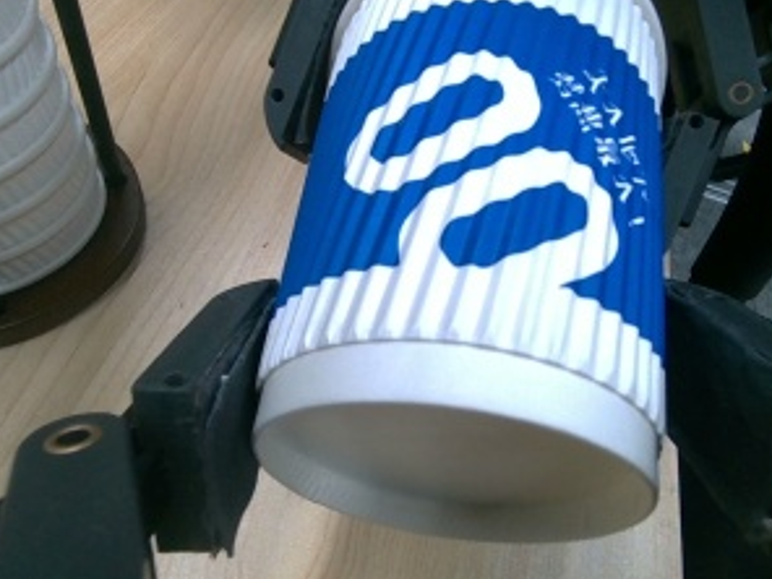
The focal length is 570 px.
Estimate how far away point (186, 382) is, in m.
0.07
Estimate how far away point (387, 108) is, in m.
0.07
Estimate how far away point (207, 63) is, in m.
0.28
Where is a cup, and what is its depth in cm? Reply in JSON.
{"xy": [460, 421], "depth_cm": 6.0}
